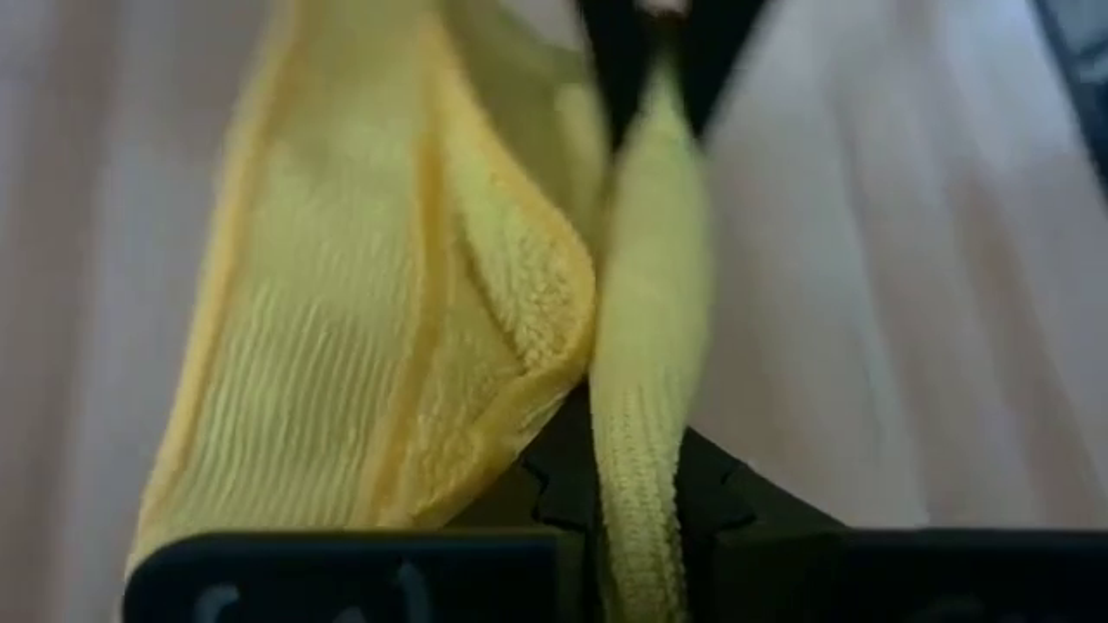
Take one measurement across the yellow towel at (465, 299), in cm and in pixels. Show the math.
True size ≈ 8.1 cm
Edges: (205, 272), (706, 325)
Size in pixels = √((706 - 205)² + (325 - 272)²) = 504 px
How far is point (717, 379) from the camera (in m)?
0.118
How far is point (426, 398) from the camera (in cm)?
9.6
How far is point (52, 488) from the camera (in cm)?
7.5
